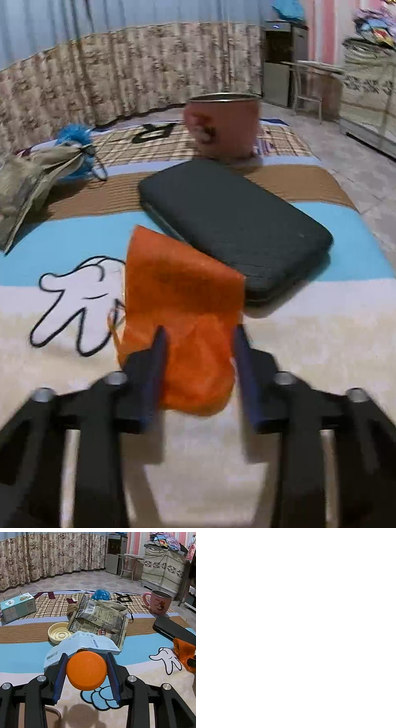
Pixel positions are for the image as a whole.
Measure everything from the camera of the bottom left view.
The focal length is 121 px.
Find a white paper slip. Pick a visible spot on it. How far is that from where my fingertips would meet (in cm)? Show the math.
Where the fingertips would meet: at (85, 658), depth ≈ 13.1 cm
White paper slip: at (82, 644), depth ≈ 19.3 cm
Ahead = object depth - fingertip depth = 19.3 - 13.1 = 6.2 cm
Right of the fingertips ≈ -0.5 cm
Down from the fingertips ≈ -0.5 cm
Distance = sqrt(ahead^2 + right^2 + down^2) = sqrt(6.2^2 + (-0.5)^2 + (-0.5)^2) = 6.2 cm
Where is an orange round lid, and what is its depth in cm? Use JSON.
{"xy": [86, 670], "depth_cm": 9.3}
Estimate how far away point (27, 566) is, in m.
1.79
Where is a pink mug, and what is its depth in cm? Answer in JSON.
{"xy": [159, 602], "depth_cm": 33.4}
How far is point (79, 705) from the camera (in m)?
0.15
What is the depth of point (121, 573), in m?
2.34
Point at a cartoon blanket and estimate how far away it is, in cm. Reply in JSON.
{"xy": [8, 664], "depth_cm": 19.8}
